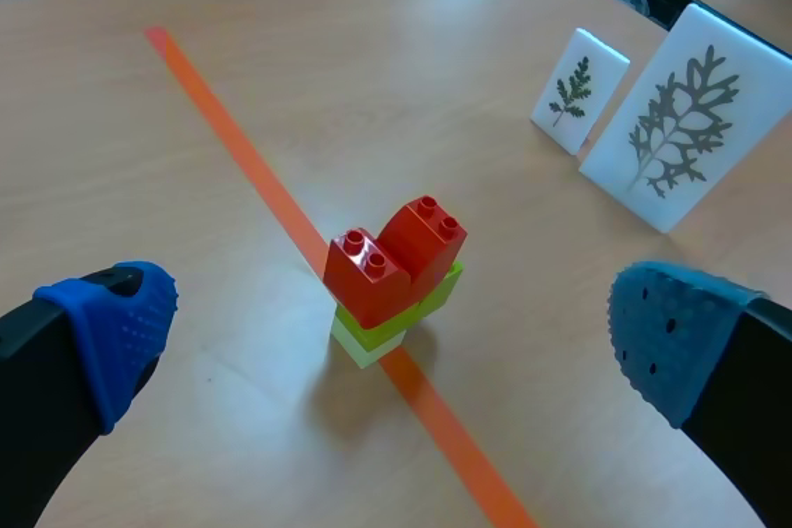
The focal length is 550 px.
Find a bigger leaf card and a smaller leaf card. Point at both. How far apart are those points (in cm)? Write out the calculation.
Bigger leaf card: at (680, 118), depth: about 39.6 cm
Smaller leaf card: at (583, 88), depth: about 46.0 cm
Gap in the image plane: about 6.0 cm
Depth gap = 46.0 - 39.6 = 6.4 cm
Distance = sqrt(gap in the image plane^2 + depth gap^2) = sqrt(6.0^2 + 6.4^2) = 8.8 cm
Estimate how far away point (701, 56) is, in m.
0.368
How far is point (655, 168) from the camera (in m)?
0.424
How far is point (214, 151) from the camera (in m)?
0.409
